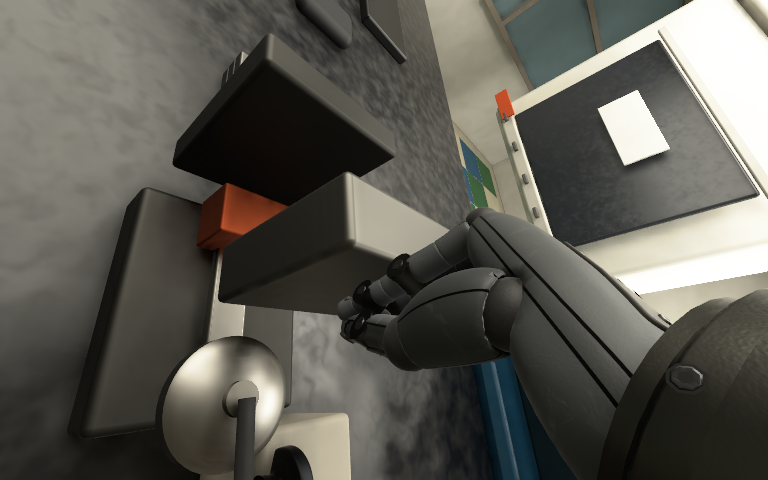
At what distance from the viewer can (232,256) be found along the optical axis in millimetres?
249

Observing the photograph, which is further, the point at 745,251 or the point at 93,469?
the point at 745,251

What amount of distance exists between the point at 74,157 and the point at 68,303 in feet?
0.533

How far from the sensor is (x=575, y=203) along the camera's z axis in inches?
83.11

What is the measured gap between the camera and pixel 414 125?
46.08 inches

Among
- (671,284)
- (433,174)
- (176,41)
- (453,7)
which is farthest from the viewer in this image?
(453,7)

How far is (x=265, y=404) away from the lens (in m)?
0.242

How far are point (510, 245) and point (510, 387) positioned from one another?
35.50 inches

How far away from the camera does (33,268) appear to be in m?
0.299

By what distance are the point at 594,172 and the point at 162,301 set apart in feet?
8.022

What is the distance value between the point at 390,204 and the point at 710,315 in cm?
17.0

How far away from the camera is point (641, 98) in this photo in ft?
6.449

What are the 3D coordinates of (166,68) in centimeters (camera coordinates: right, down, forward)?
(-32.3, -25.5, 47.0)

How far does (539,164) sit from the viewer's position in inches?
91.87

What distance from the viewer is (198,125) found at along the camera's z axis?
0.335 meters

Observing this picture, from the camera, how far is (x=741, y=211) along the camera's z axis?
1.672m

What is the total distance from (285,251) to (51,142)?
34.3 cm

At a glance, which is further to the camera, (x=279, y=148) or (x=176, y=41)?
(x=176, y=41)

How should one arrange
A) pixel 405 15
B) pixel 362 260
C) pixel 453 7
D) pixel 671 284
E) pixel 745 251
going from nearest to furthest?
pixel 362 260 < pixel 405 15 < pixel 745 251 < pixel 671 284 < pixel 453 7

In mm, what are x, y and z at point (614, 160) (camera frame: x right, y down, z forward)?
(1480, -510, 2030)

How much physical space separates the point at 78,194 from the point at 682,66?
282.1 centimetres

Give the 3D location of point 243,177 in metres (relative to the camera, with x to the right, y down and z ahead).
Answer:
(-0.177, -0.079, 0.398)

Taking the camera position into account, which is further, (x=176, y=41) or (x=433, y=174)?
(x=433, y=174)
